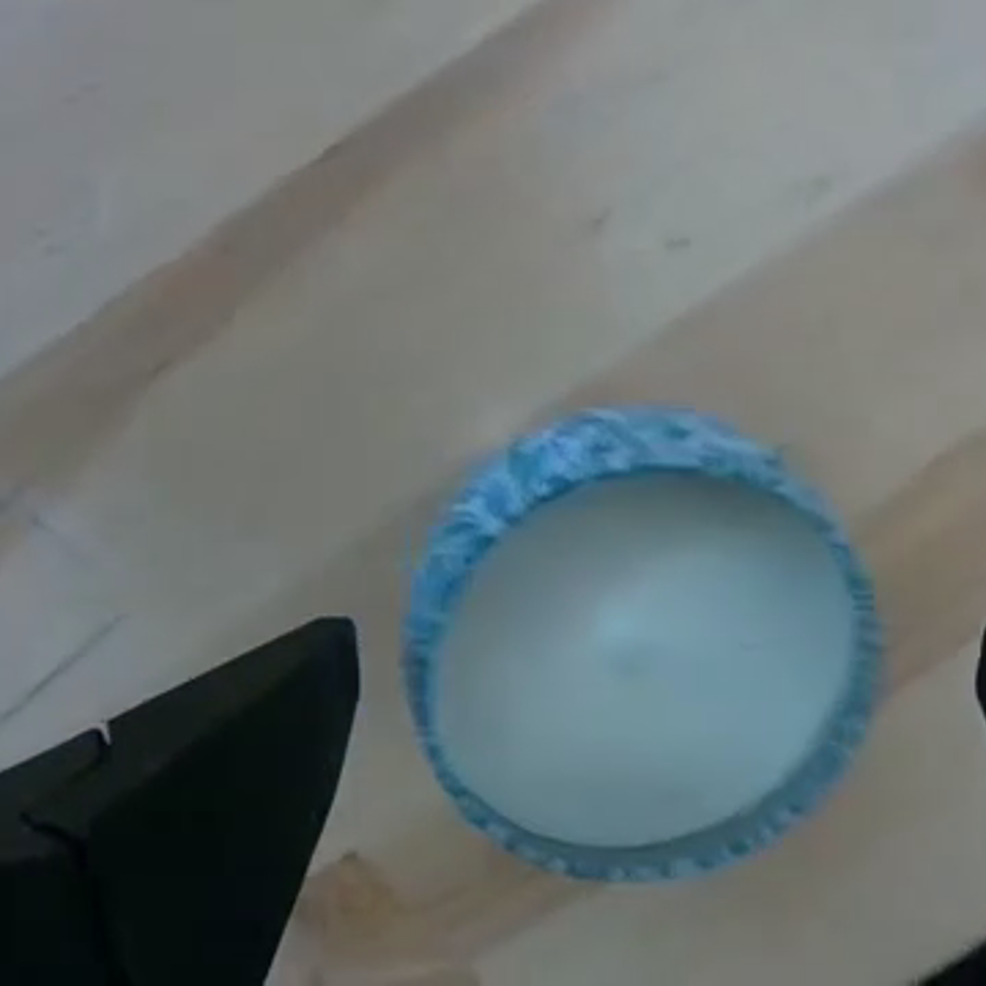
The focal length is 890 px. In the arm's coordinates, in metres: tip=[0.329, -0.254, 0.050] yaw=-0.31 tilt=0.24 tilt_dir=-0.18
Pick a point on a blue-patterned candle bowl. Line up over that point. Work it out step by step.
Blue-patterned candle bowl: at (642, 658)
Where the gripper would land: (675, 655)
Offset right in the picture ≈ -0.004 m
Offset up in the picture ≈ 0.001 m
Picture right, in the arm's axes = (cos(yaw), sin(yaw)) = (cos(-0.31), sin(-0.31)) = (0.952, -0.305)
Picture up, in the arm's axes = (-sin(yaw), cos(yaw)) = (0.305, 0.952)
Move = offset right × picture right + offset up × picture up = -0.004 × (0.952, -0.305) + 0.001 × (0.305, 0.952) = (-0.004, 0.002) m
Target = tip + move = (0.329, -0.254) + (-0.004, 0.002) = (0.325, -0.252) m
Length of the move = √((-0.004)² + 0.002²) = 0.004 m
Lined up before moving (within 0.02 m)? 0.004 < 0.02, so yes
